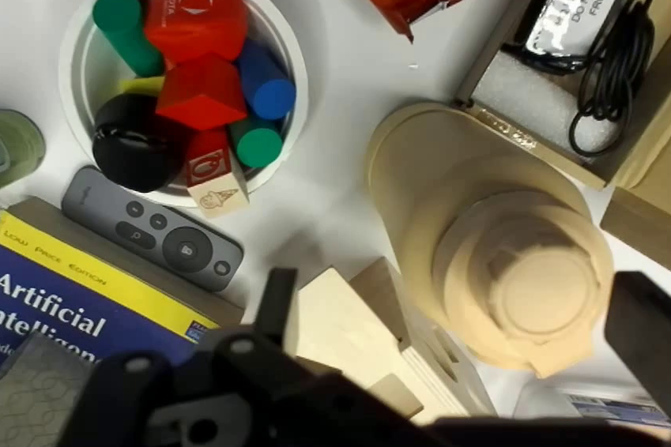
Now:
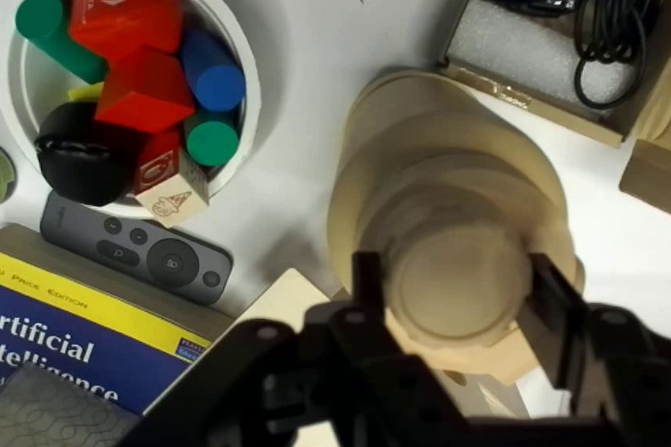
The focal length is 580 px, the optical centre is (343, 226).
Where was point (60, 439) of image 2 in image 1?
hidden
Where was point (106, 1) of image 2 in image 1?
[187, 10]
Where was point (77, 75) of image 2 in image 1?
[131, 67]
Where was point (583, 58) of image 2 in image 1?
[580, 112]
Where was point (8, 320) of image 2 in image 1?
[23, 289]
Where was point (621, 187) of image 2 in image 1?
[602, 225]
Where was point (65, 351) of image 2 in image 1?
[75, 324]
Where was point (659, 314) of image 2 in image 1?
hidden
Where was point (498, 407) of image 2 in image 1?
[479, 405]
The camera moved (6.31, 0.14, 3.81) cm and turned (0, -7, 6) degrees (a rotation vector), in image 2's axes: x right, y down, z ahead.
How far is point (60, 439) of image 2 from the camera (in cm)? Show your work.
Same point in image 1: hidden, so can't triangulate
Depth by eye ≈ 37.6 cm
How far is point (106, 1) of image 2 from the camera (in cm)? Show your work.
Same point in image 1: (187, 10)
Lens distortion: small
Corrected for the turn = (187, 10) rotated by (0, 7, -6) degrees = (240, 29)
Shift in x = 240 - 106 = 134 px
Pixels from centre = 240 - 343 = -103 px
Depth = (focal length * move right - pixels from centre * move ahead) / shift = (580 * 6.31 - (-103) * 3.81) / 134 = (3659.8 - (-392.43)) / 134 = 4052.23 / 134 = 30.2 cm
